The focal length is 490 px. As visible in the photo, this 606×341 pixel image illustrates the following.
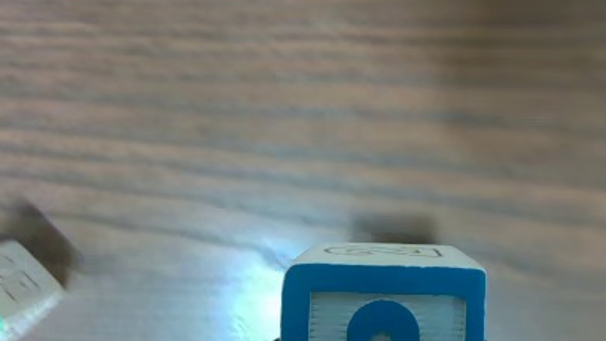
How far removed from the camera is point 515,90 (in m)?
0.16

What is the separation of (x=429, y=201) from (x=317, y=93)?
56mm

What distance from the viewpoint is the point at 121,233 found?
20.4 cm

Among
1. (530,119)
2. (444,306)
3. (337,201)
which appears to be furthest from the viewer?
(337,201)

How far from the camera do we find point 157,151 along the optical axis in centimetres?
19.5

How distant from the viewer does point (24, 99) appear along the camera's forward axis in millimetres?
205

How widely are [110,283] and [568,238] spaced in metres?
0.18

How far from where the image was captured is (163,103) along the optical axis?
0.628ft

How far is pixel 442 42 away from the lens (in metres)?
0.16

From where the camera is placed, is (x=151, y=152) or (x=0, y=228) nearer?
(x=151, y=152)

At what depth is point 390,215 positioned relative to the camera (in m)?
0.18

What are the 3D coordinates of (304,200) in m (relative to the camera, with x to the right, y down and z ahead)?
(0.001, 0.011, 0.183)

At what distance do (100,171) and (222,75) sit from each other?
0.06 metres

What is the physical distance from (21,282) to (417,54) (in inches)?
6.82

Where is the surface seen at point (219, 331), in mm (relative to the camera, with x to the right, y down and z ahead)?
(-33, 65, 200)

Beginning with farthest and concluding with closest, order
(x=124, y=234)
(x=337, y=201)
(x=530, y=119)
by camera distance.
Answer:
(x=124, y=234) > (x=337, y=201) > (x=530, y=119)

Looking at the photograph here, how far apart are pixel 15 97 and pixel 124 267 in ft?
0.26

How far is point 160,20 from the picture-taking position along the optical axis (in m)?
0.19

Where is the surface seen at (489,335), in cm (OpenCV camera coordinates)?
(7.0, 6.3, 17.3)

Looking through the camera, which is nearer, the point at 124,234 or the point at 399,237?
the point at 399,237

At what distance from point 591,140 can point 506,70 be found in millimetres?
38

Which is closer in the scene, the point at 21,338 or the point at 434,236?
the point at 434,236

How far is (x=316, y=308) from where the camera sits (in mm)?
75
